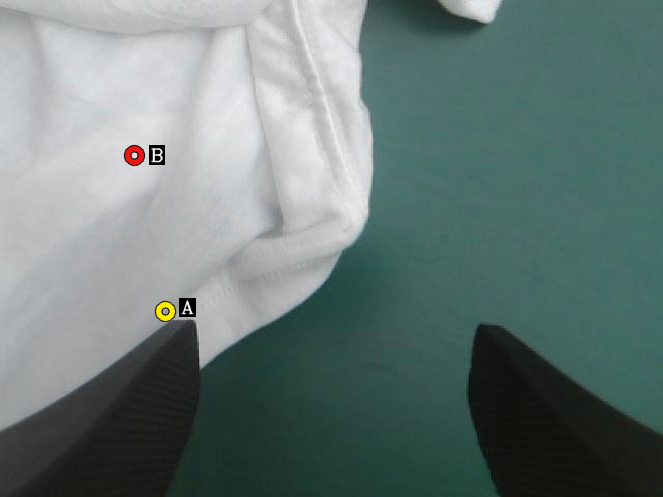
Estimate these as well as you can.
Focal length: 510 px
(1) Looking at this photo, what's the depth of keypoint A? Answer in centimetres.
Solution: 17.0
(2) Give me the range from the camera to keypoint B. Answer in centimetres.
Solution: 17.1
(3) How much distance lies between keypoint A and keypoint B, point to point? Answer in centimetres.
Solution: 5.3
